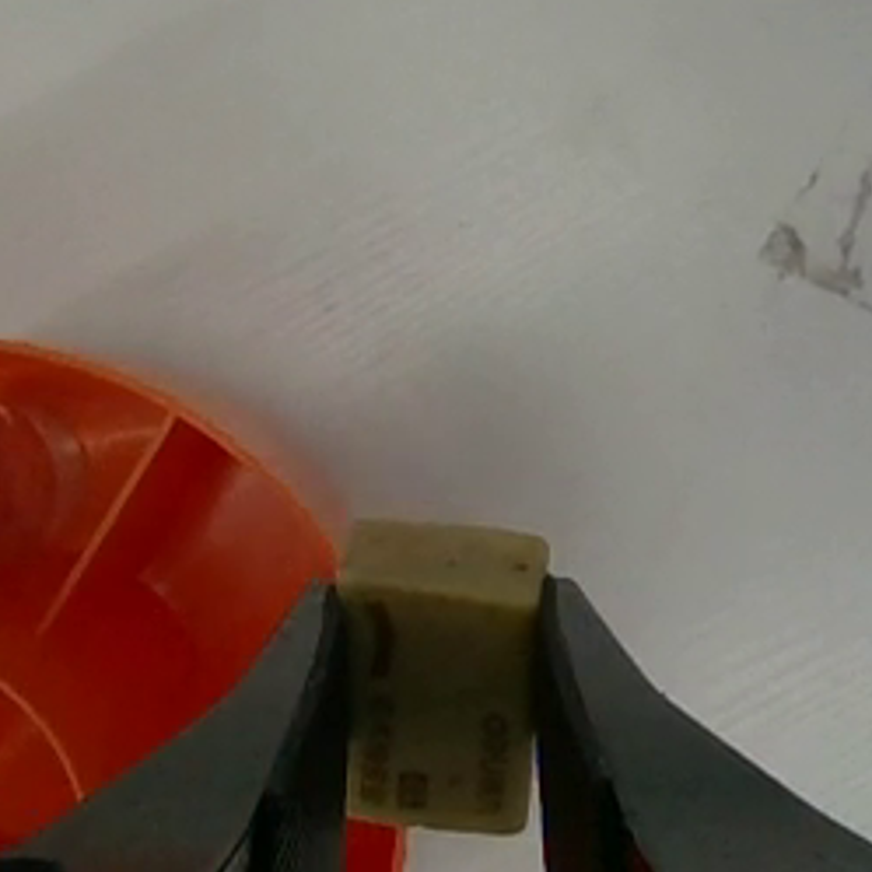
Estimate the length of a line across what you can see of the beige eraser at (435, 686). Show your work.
Actual size ≈ 3.1 cm
Endpoints: (425, 827), (448, 527)
Size in pixels = √((448 − 425)² + (827 − 527)²) = 301 px
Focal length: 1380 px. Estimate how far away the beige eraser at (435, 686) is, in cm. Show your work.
Depth = focal length × actual size ÷ size in pixels = 1380 × 3.1 ÷ 301 = 14.2 cm
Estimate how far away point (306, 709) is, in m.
0.108
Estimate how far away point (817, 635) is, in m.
0.315
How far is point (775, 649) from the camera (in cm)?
31.5
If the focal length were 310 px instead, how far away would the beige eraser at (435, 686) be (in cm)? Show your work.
Depth = focal length × actual size ÷ size in pixels = 310 × 3.1 ÷ 301 = 3.2 cm
